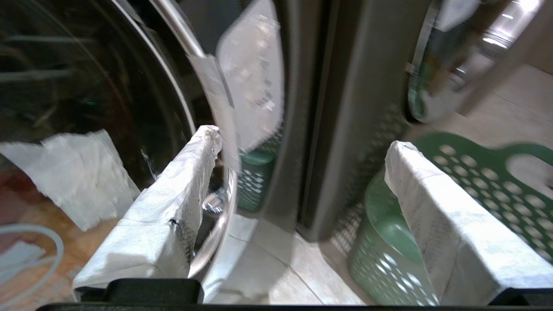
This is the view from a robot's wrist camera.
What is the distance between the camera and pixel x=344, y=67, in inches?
11.1
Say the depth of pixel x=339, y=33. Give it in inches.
10.0
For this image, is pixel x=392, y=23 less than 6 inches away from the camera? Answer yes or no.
No.
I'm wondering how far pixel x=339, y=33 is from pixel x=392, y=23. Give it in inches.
2.4
